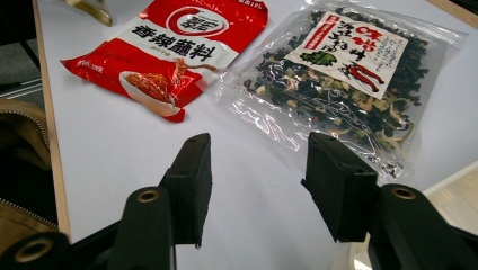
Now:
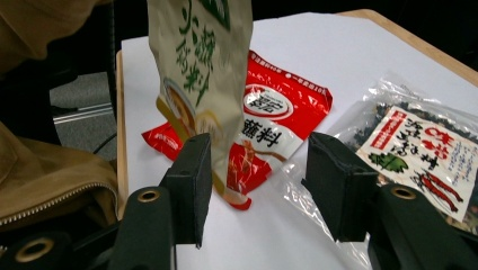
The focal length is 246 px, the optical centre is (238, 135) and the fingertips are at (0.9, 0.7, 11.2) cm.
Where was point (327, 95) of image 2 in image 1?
[263, 8]
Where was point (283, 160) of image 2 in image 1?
[216, 70]
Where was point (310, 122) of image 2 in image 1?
[246, 35]
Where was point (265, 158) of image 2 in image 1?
[198, 70]
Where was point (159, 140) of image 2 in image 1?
[83, 66]
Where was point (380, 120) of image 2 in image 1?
[314, 26]
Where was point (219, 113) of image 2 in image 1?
out of view
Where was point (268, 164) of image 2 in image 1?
[201, 76]
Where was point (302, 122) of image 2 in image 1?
[238, 36]
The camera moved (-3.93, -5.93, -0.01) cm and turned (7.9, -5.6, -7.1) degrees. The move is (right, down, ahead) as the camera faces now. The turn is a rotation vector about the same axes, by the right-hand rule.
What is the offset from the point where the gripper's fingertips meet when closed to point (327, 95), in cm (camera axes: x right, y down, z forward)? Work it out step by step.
Match in image 1: (263, 8)
Lens distortion: small
Without the rotation = (263, 8) rotated by (-7.9, 5.6, 7.1) degrees = (298, 52)
Parallax in y = 52 - 95 = -43 px
Pixels from centre = 52 - 135 = -83 px
Depth = (focal length · move down - pixels from centre · move ahead) / parallax = (246 · (-5.93) - (-83) · (-0.01)) / (-43) = (-1458.78 - 0.83) / (-43) = -1459.61 / (-43) = 33.9 cm
Right of the camera = (x - centre x) · depth / focal length = (327 - 238) · 33.9 / 246 = 12.3 cm
Down from the camera = (y - centre y) · depth / focal length = (95 - 135) · 33.9 / 246 = -5.5 cm
From the fingertips = (right, down, depth) - fingertips = (12.3, -5.5, 33.9) - (0.9, 0.7, 11.2) = (11.4, -6.2, 22.7) cm
Between the fingers? no
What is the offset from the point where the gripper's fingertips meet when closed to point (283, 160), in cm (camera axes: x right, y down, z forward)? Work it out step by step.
Match in image 1: (216, 70)
Lens distortion: small
Without the rotation = (216, 70) rotated by (-7.9, 5.6, 7.1) degrees = (246, 105)
Parallax in y = 105 - 160 = -55 px
Pixels from centre = 105 - 135 = -30 px
Depth = (focal length · move down - pixels from centre · move ahead) / parallax = (246 · (-5.93) - (-30) · (-0.01)) / (-55) = (-1458.78 - 0.3) / (-55) = -1459.08 / (-55) = 26.5 cm
Right of the camera = (x - centre x) · depth / focal length = (283 - 238) · 26.5 / 246 = 4.8 cm
Down from the camera = (y - centre y) · depth / focal length = (160 - 135) · 26.5 / 246 = 2.7 cm
From the fingertips = (right, down, depth) - fingertips = (4.8, 2.7, 26.5) - (0.9, 0.7, 11.2) = (3.9, 2.0, 15.3) cm
Between the fingers? no
